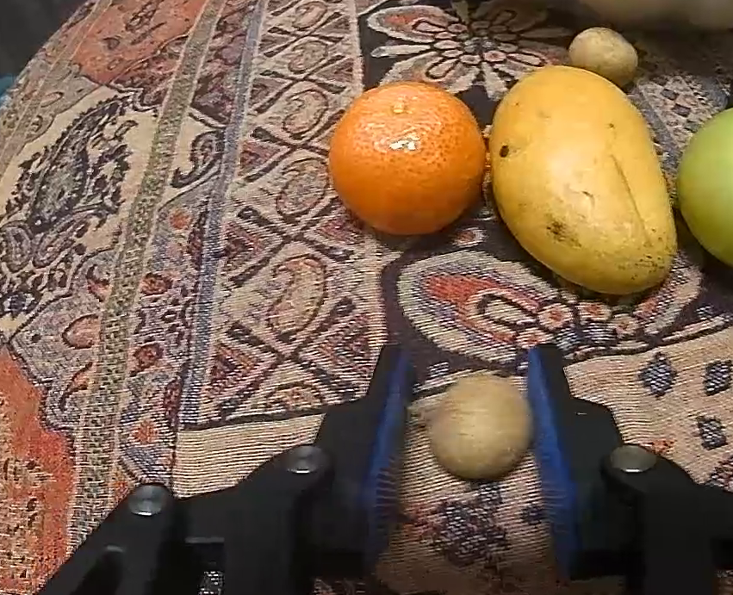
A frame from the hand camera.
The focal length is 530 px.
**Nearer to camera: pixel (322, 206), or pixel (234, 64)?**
pixel (322, 206)

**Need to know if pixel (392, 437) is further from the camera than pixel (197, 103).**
no

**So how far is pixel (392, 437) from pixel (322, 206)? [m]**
0.090 m

